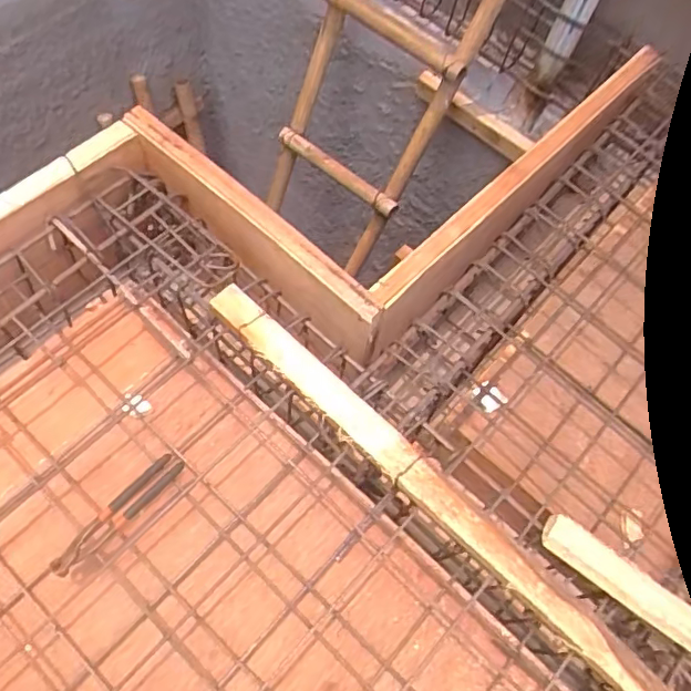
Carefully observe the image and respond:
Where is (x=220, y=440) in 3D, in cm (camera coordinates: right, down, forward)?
(-21.2, 16.1, 106.0)

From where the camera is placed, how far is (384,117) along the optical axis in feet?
7.39

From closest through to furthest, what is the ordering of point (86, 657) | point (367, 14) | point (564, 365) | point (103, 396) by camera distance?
point (86, 657) < point (103, 396) < point (564, 365) < point (367, 14)

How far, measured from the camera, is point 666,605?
91.2 cm

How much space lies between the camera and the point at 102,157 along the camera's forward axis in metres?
1.20

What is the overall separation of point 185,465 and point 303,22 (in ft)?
5.69

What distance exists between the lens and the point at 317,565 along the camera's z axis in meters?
0.99

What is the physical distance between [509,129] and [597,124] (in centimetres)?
50.8

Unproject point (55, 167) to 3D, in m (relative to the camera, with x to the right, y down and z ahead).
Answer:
(-0.538, -0.330, 1.158)

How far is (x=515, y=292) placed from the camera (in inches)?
53.22

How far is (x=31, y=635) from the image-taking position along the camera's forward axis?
0.91 metres

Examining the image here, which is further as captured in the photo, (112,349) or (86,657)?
(112,349)

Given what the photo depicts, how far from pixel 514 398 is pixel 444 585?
0.35 m

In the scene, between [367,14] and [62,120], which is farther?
[62,120]

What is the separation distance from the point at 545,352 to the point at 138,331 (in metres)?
0.76

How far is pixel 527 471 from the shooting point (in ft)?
3.57

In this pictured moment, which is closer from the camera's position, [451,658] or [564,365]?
[451,658]

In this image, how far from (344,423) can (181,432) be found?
28.5 cm

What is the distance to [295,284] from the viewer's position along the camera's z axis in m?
1.15

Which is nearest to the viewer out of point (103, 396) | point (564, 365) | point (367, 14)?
point (103, 396)

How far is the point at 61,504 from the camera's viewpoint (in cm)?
98.6

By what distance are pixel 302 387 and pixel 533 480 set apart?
434mm

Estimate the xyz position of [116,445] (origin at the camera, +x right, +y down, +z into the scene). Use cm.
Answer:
(-38.3, 16.8, 104.4)
